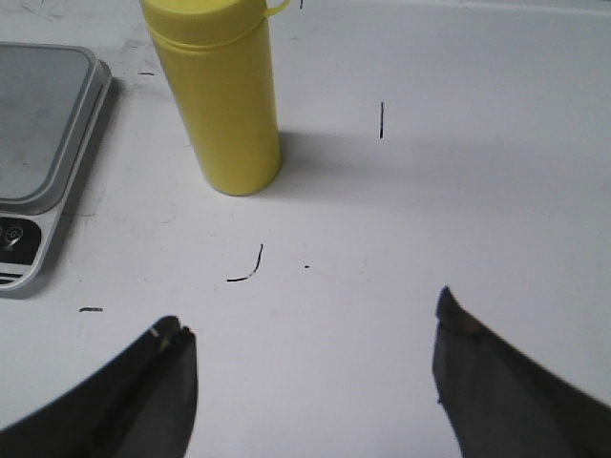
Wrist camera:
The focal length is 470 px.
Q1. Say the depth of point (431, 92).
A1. 16.2 inches.

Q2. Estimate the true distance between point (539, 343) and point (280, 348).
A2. 6.7 inches.

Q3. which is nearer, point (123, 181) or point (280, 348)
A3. Point (280, 348).

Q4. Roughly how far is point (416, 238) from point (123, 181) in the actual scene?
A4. 9.1 inches.

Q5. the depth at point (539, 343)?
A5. 12.2 inches.

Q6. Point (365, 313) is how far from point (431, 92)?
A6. 8.2 inches.

